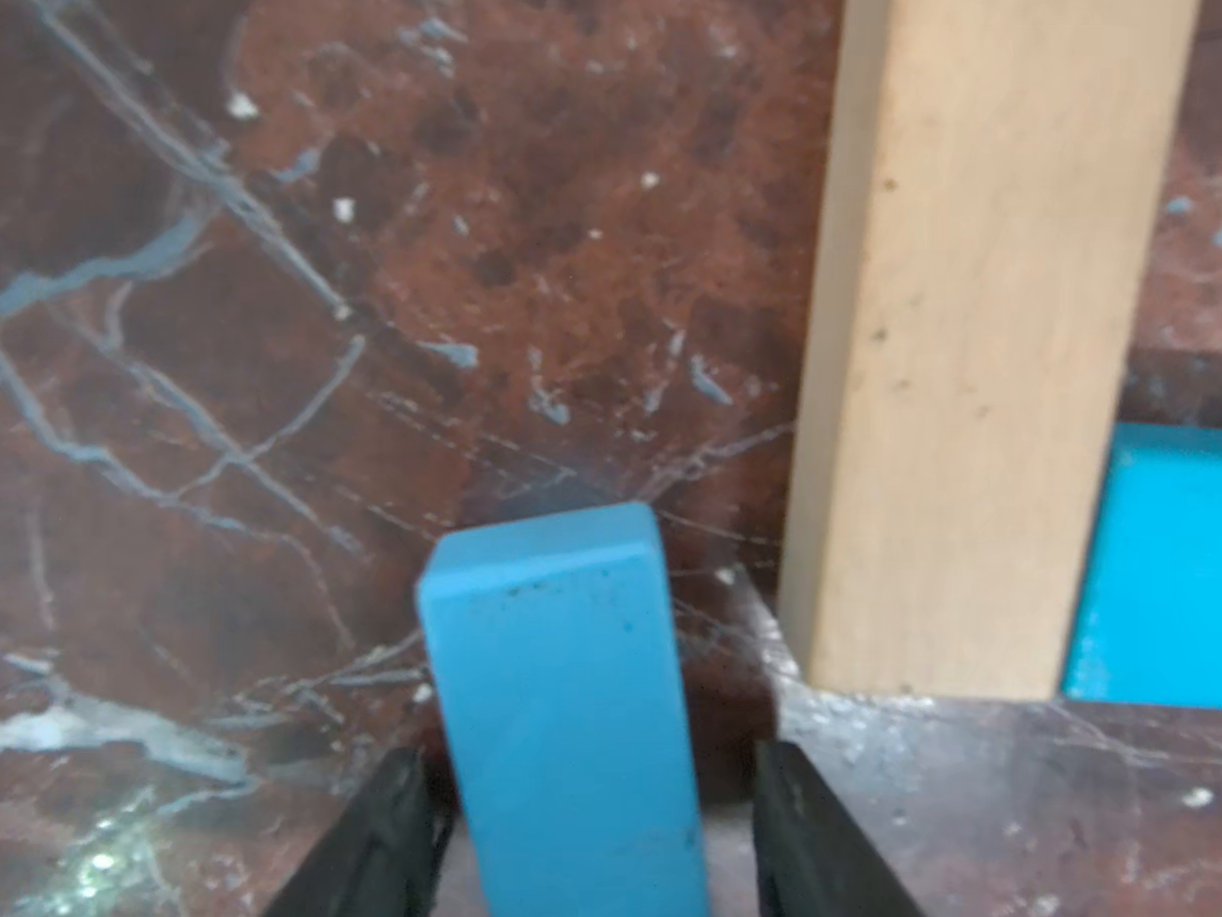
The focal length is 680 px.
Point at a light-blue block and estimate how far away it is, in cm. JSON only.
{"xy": [544, 595], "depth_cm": 7.7}
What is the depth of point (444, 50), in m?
0.079
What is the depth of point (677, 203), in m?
0.082
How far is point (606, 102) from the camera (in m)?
0.080
